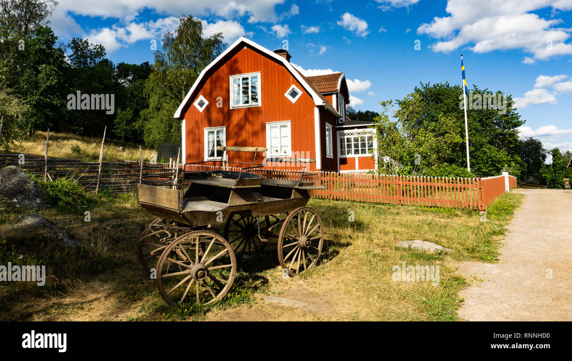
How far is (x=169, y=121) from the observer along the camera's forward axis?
3131 centimetres

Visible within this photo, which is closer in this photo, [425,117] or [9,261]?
[9,261]

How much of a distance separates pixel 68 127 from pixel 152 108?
1759 cm

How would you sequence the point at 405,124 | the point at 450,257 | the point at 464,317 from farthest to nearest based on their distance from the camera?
the point at 405,124 → the point at 450,257 → the point at 464,317

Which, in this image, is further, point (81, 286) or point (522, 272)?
point (522, 272)

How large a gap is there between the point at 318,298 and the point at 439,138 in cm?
1588

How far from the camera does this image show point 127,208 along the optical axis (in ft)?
34.7

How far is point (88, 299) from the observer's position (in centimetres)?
448

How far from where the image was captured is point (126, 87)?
5784 centimetres

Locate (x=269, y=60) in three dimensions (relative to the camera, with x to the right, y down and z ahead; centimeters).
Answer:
(-98, -707, 1814)

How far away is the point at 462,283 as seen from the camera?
525 cm

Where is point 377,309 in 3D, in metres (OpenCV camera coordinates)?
(1.28, 1.82, 4.31)

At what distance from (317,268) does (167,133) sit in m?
29.3

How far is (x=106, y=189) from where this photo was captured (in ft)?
43.0

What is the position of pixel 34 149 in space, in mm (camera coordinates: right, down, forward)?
(-17257, -2140, 21031)

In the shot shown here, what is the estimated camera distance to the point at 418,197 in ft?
44.4

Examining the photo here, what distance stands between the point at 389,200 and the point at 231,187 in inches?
432

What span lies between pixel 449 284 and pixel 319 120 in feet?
43.2

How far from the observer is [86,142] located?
92.9 ft

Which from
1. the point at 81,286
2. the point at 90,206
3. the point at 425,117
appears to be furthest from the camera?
the point at 425,117

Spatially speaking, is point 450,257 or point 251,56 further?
point 251,56

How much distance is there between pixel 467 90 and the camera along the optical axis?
42156mm

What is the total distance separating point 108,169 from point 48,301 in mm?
11984
